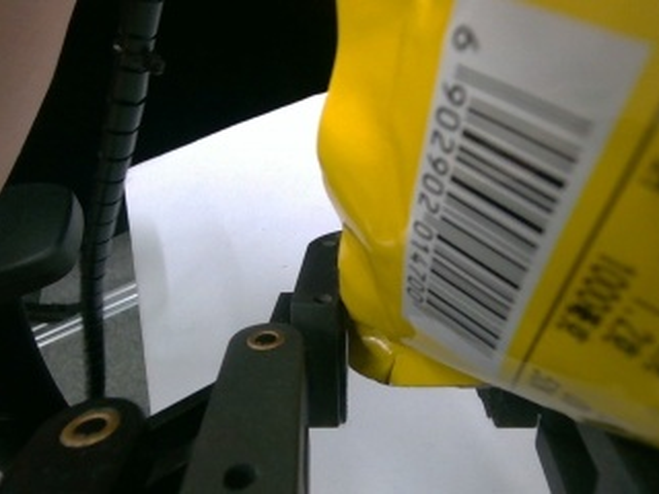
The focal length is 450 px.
what is distance of pixel <262, 431> to the camera
Options: 9.3cm | 2.0cm | 5.6cm | 3.4cm

5.6cm

Give me the range from the camera to pixel <5, 408>.
Options: 32.4cm | 66.1cm | 15.9cm

32.4cm

is pixel <85, 466> further away than 3cm from cam
Options: No | Yes

Yes

what is distance of pixel <456, 472> to the camera
Options: 17.6cm | 3.8cm | 8.1cm | 38.0cm

17.6cm

Need depth of pixel <192, 369> from the camera.
Options: 24.3cm | 40.7cm

24.3cm

Between pixel <192, 369> and pixel <456, 472>, what's the distance?
Options: 3.4cm | 14.2cm | 6.9cm

14.2cm

